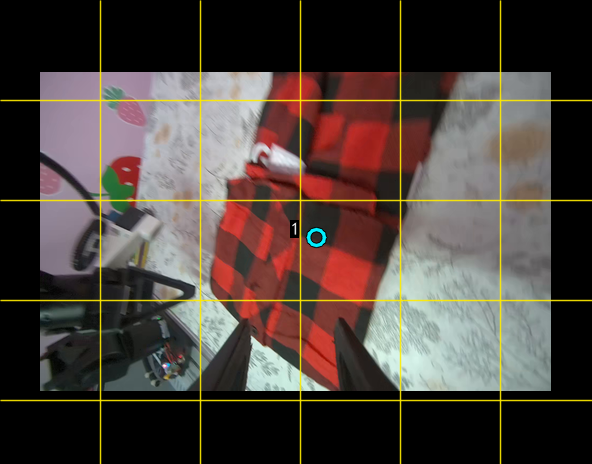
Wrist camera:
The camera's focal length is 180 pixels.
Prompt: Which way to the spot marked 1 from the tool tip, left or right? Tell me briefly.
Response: Right, judging by the image.

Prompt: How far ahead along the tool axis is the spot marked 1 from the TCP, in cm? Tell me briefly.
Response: About 9.9 cm.

